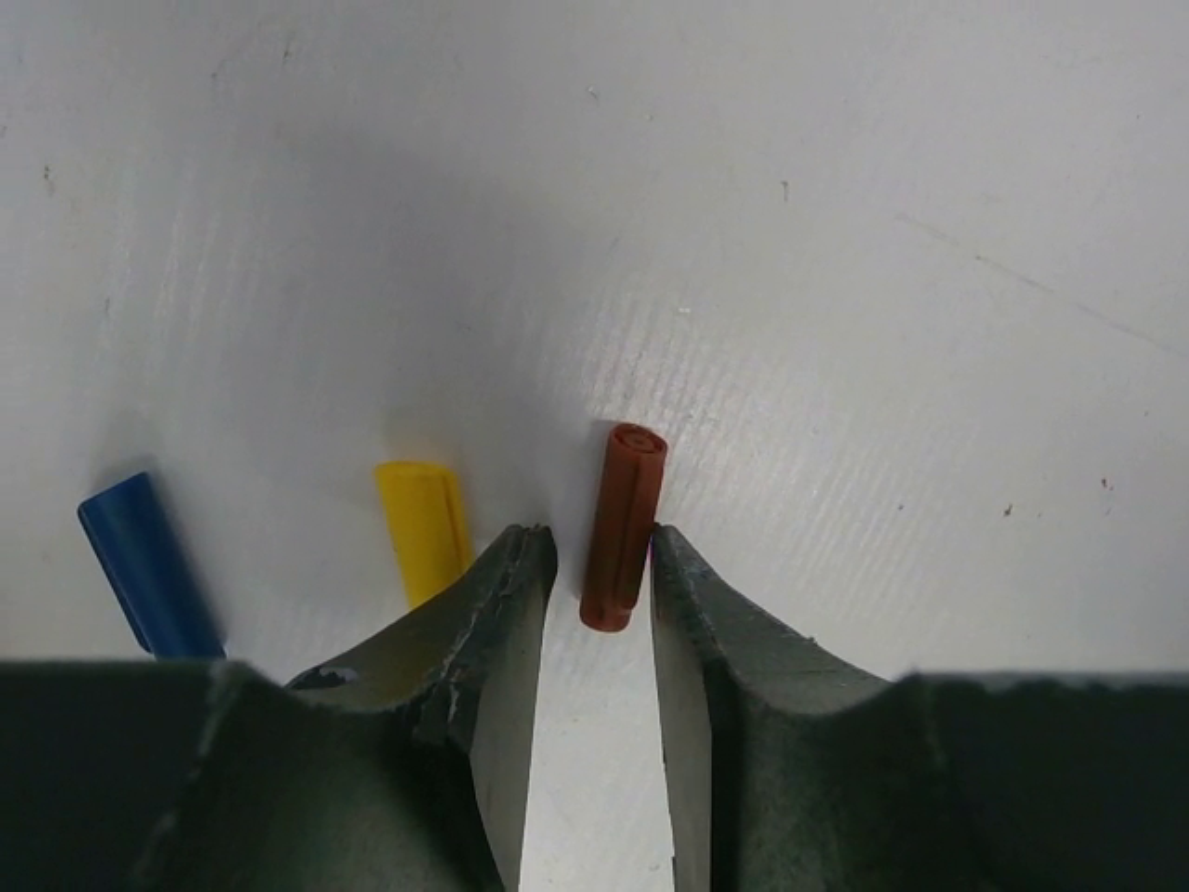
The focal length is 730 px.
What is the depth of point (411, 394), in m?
0.139
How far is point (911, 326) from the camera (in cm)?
15.5
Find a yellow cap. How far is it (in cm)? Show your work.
Location: (418, 493)
Edge pixels: (390, 537), (466, 518)
Span in pixels = √((466 − 390)² + (537 − 518)²) = 78 px
Real span ≈ 1.5 cm
Distance from the camera = focal length × real span ÷ span in pixels = 730 × 1.5 ÷ 78 = 14.0 cm
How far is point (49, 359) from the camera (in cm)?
12.5
